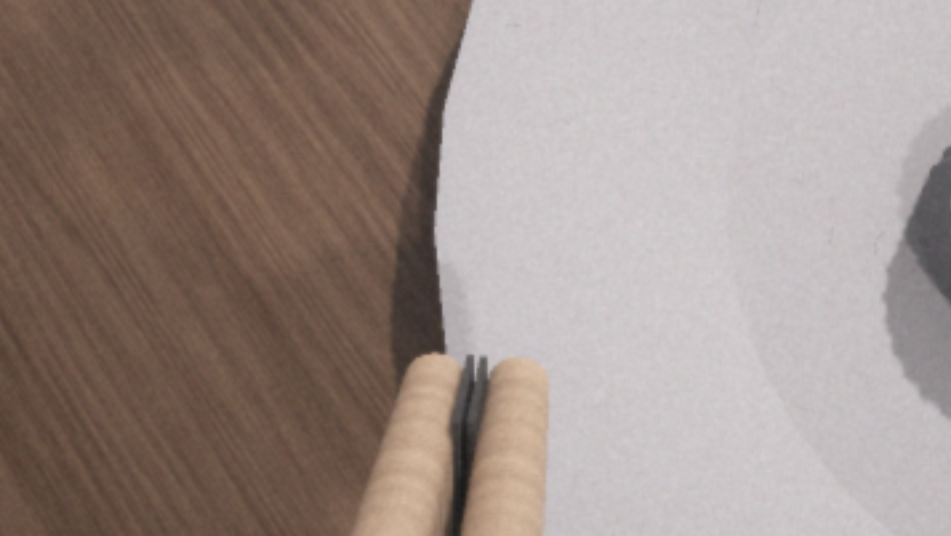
- lateral gap from the gripper to the plate at (787, 140): right: 5.5 centimetres
- Up/down (gripper camera) from the gripper axis to the plate at (787, 140): up
- lateral correction for pixel (283, 268): left
